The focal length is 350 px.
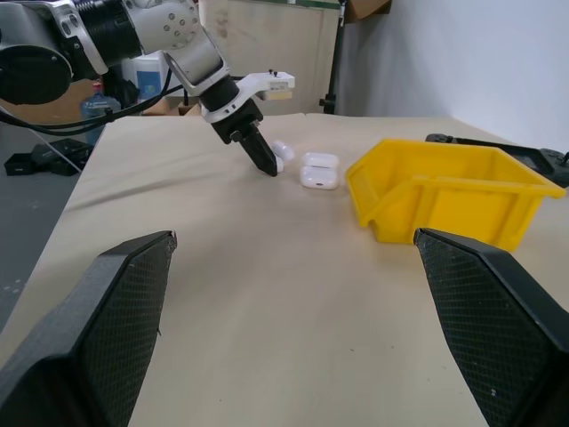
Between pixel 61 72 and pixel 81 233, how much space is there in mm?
144

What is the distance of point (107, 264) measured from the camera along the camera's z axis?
7.2 centimetres

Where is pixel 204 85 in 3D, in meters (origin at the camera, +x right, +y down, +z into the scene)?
(-0.083, -0.143, 0.394)

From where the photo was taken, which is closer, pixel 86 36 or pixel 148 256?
pixel 148 256

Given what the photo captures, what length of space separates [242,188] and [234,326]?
0.222m

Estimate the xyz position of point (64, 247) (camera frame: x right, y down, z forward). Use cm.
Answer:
(-19.1, 3.1, 31.0)

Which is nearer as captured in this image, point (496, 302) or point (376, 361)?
point (496, 302)

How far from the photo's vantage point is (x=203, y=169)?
47.7cm

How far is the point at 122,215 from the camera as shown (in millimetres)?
363

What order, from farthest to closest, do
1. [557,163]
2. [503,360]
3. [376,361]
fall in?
[557,163], [376,361], [503,360]

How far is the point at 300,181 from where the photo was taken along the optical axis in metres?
0.456

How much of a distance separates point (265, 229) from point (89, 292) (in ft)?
0.964

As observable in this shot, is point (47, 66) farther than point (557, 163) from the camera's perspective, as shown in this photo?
No

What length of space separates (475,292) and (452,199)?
0.914 feet

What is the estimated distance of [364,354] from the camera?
232mm

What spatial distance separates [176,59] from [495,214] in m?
0.357

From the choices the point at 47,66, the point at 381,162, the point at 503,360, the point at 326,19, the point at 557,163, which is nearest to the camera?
the point at 503,360

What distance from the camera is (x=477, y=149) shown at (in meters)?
0.417

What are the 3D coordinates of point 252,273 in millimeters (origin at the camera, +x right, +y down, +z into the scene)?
(-22, 51, 297)

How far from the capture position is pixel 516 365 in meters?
0.062

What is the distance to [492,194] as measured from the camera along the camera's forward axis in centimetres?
32.1

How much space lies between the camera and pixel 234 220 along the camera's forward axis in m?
0.371

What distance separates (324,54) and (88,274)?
1110 millimetres
